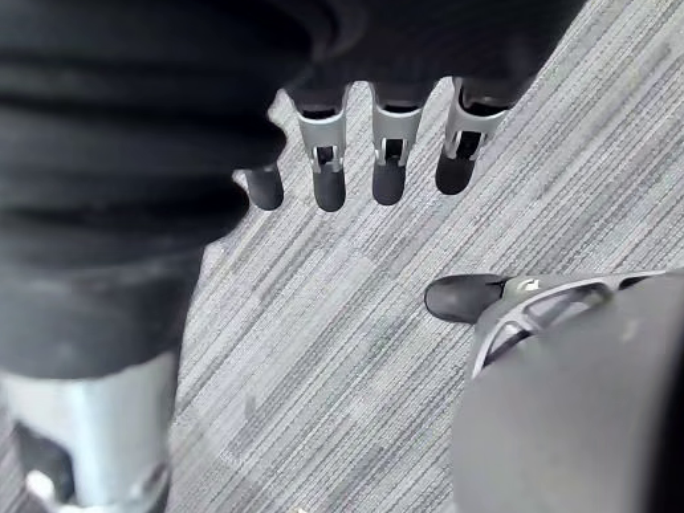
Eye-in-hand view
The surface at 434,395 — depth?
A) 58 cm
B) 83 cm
A
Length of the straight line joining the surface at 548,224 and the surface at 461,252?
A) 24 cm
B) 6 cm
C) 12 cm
C
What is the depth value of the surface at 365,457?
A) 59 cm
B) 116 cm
A
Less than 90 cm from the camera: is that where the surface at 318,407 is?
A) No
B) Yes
B
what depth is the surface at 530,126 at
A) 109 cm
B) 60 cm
B
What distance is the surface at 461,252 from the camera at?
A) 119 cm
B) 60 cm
B
